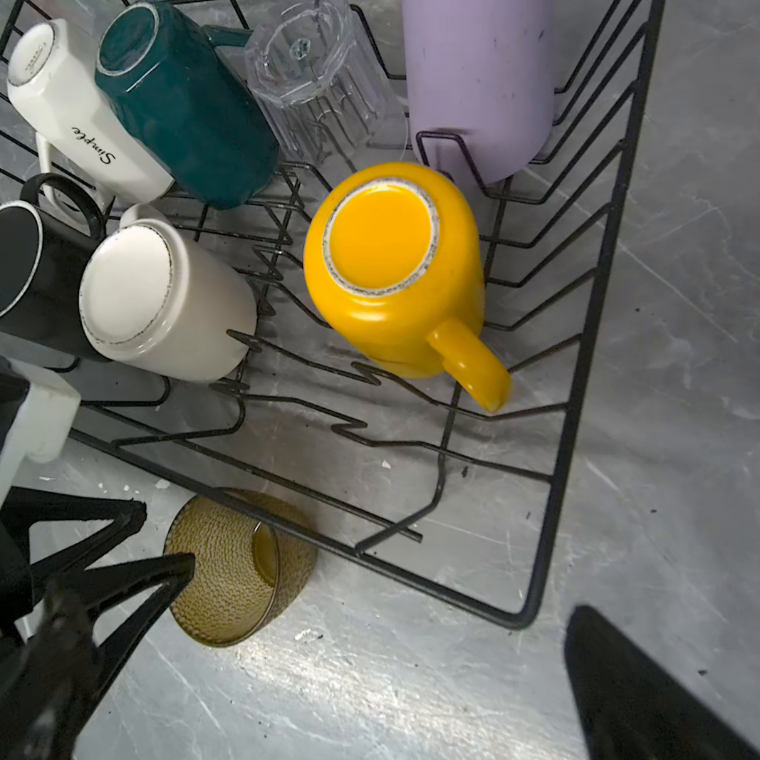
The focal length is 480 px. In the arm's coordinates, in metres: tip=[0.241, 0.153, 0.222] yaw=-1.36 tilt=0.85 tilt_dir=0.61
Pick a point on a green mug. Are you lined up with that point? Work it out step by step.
Green mug: at (188, 107)
Going straight down, the gripper lands at: (423, 574)
Error right in the image ≈ -0.124 m
Error up in the image ≈ 0.240 m
Image right, in the arm's axes = (cos(yaw), sin(yaw)) = (cos(-1.36), sin(-1.36)) = (0.209, -0.978)
Image up, in the arm's axes = (-sin(yaw), cos(yaw)) = (0.978, 0.209)
Move = error right · image right + error up · image up = -0.124 · (0.209, -0.978) + 0.240 · (0.978, 0.209) = (0.209, 0.171) m
New position = tip + move = (0.241, 0.153) + (0.209, 0.171) = (0.450, 0.324) m
Length of the move = √(0.209² + 0.171²) = 0.270 m
Lined up (within 0.02 m)? 0.270 ≥ 0.02, so no
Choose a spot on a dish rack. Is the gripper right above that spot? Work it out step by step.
Dish rack: at (527, 613)
Going straight down, the gripper lands at: (423, 574)
Error right in the image ≈ 0.035 m
Error up in the image ≈ -0.010 m
Image right, in the arm's axes = (cos(yaw), sin(yaw)) = (cos(-1.36), sin(-1.36)) = (0.209, -0.978)
Image up, in the arm's axes = (-sin(yaw), cos(yaw)) = (0.978, 0.209)
Move = error right · image right + error up · image up = 0.035 · (0.209, -0.978) + (-0.010) · (0.978, 0.209) = (-0.002, -0.036) m
New position = tip + move = (0.241, 0.153) + (-0.002, -0.036) = (0.239, 0.117) m
Length of the move = √((-0.002)² + (-0.036)²) = 0.036 m
Lined up (within 0.02 m)? 0.036 ≥ 0.02, so no
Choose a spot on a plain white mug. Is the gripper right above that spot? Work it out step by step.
Plain white mug: at (166, 300)
Going straight down, the gripper lands at: (423, 574)
Error right in the image ≈ -0.135 m
Error up in the image ≈ 0.126 m
Image right, in the arm's axes = (cos(yaw), sin(yaw)) = (cos(-1.36), sin(-1.36)) = (0.209, -0.978)
Image up, in the arm's axes = (-sin(yaw), cos(yaw)) = (0.978, 0.209)
Move = error right · image right + error up · image up = -0.135 · (0.209, -0.978) + 0.126 · (0.978, 0.209) = (0.095, 0.158) m
New position = tip + move = (0.241, 0.153) + (0.095, 0.158) = (0.336, 0.311) m
Length of the move = √(0.095² + 0.158²) = 0.184 m
Lined up (within 0.02 m)? 0.184 ≥ 0.02, so no
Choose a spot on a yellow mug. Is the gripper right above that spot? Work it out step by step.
Yellow mug: at (394, 271)
Going straight down, the gripper lands at: (423, 574)
Error right in the image ≈ -0.001 m
Error up in the image ≈ 0.110 m
Image right, in the arm's axes = (cos(yaw), sin(yaw)) = (cos(-1.36), sin(-1.36)) = (0.209, -0.978)
Image up, in the arm's axes = (-sin(yaw), cos(yaw)) = (0.978, 0.209)
Move = error right · image right + error up · image up = -0.001 · (0.209, -0.978) + 0.110 · (0.978, 0.209) = (0.107, 0.024) m
New position = tip + move = (0.241, 0.153) + (0.107, 0.024) = (0.348, 0.177) m
Length of the move = √(0.107² + 0.024²) = 0.110 m
Lined up (within 0.02 m)? 0.110 ≥ 0.02, so no
